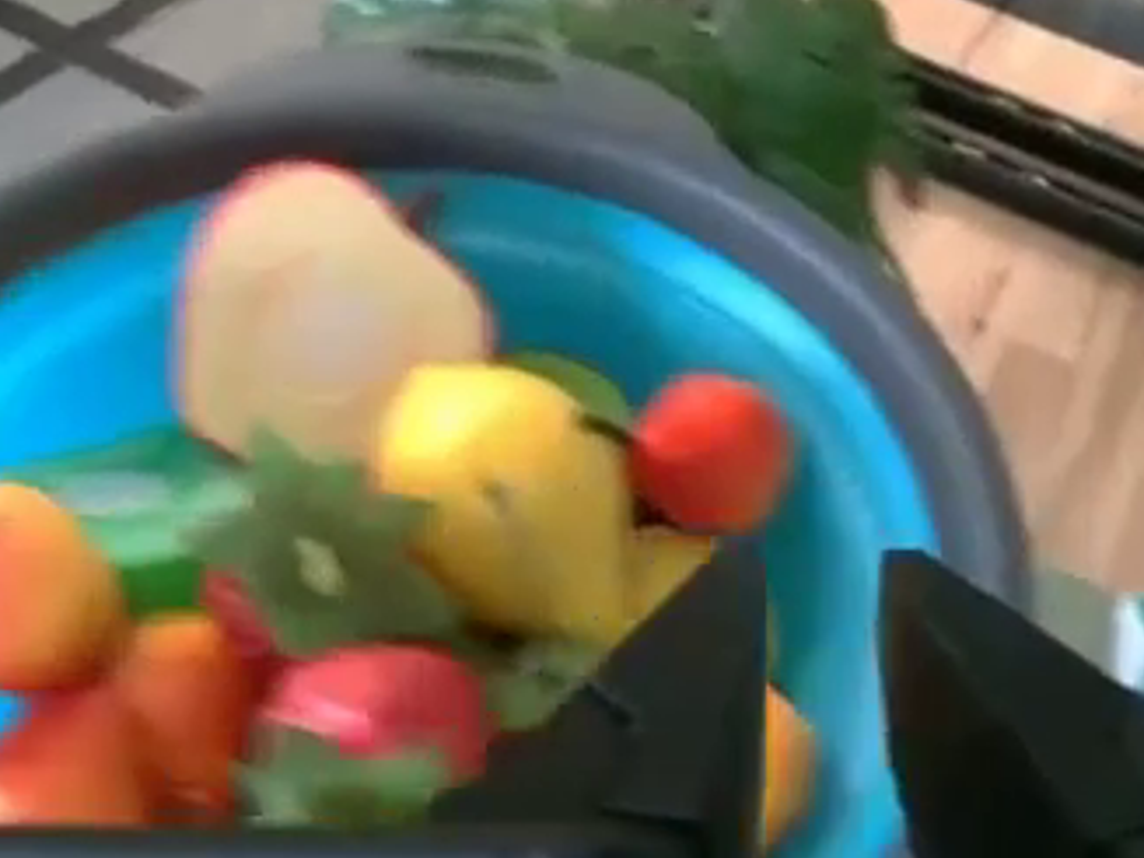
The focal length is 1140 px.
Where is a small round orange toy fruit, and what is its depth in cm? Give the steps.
Position in the image: (792, 744)
Opposite edges: (786, 836), (792, 706)
Size in the image = √((792 - 786)² + (836 - 706)²) = 130 px
Physical size ≈ 2.0 cm
Distance from the camera = focal length · physical size / size in the image = 1140 · 2.0 / 130 = 17.5 cm
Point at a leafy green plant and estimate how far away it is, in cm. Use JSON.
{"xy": [760, 43], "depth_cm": 28.6}
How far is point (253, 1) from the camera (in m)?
2.062
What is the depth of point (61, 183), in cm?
20.5
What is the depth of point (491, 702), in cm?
17.3
